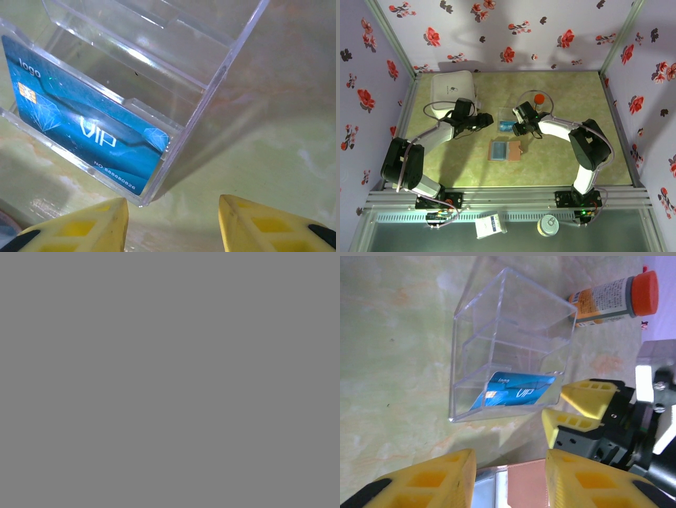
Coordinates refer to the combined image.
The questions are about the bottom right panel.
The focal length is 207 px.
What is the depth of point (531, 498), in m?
0.240
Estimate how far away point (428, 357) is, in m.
0.170
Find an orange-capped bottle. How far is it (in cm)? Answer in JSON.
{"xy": [613, 297], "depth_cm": 26.3}
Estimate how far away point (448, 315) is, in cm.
18.1
